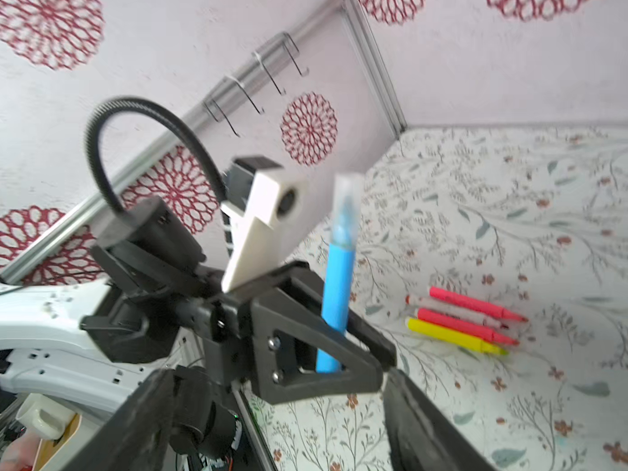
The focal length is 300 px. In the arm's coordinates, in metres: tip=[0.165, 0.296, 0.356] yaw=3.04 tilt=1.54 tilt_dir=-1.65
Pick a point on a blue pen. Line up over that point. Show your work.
Blue pen: pixel (349, 182)
Going straight down, the gripper lands: below the image
Gap right in the image: about 0.047 m
Gap up in the image: about 0.084 m
Image right, in the arm's axes = (cos(yaw), sin(yaw)) = (cos(3.04), sin(3.04)) = (-0.995, 0.101)
Image up, in the arm's axes = (-sin(yaw), cos(yaw)) = (-0.101, -0.995)
Move = gap right * image right + gap up * image up = 0.047 * (-0.995, 0.101) + 0.084 * (-0.101, -0.995) = (-0.055, -0.079) m
Target = tip + move = (0.165, 0.296) + (-0.055, -0.079) = (0.110, 0.217) m
Distance to move = sqrt((-0.055)^2 + (-0.079)^2) = 0.096 m
Lined up before moving (within 0.02 m)? 0.096 >= 0.02, so no
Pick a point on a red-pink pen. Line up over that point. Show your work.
Red-pink pen: pixel (442, 295)
Going straight down, the gripper lands: below the image
Gap right in the image: about 0.075 m
Gap up in the image: about 0.269 m
Image right, in the arm's axes = (cos(yaw), sin(yaw)) = (cos(3.04), sin(3.04)) = (-0.995, 0.101)
Image up, in the arm's axes = (-sin(yaw), cos(yaw)) = (-0.101, -0.995)
Move = gap right * image right + gap up * image up = 0.075 * (-0.995, 0.101) + 0.269 * (-0.101, -0.995) = (-0.102, -0.260) m
Target = tip + move = (0.165, 0.296) + (-0.102, -0.260) = (0.063, 0.036) m
Distance to move = sqrt((-0.102)^2 + (-0.260)^2) = 0.279 m
Lined up before moving (within 0.02 m)? 0.279 >= 0.02, so no
